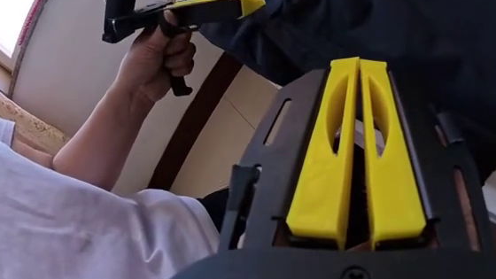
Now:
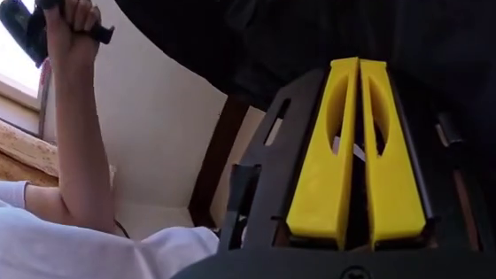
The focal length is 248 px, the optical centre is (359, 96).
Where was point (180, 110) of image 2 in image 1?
hidden
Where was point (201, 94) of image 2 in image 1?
hidden
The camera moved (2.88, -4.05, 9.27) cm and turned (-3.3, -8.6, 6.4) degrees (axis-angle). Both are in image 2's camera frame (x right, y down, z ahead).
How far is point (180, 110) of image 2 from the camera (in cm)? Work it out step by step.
Same point in image 1: hidden, so can't triangulate
Depth by eye ≈ 118.2 cm
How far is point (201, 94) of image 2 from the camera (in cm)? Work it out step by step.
Same point in image 1: hidden, so can't triangulate
Depth by eye ≈ 124.2 cm
